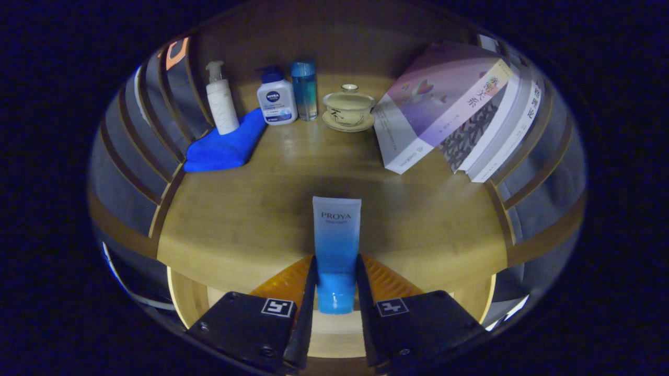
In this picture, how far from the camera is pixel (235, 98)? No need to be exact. 27 cm
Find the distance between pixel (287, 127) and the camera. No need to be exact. 31 cm
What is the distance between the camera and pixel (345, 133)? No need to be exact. 30 cm
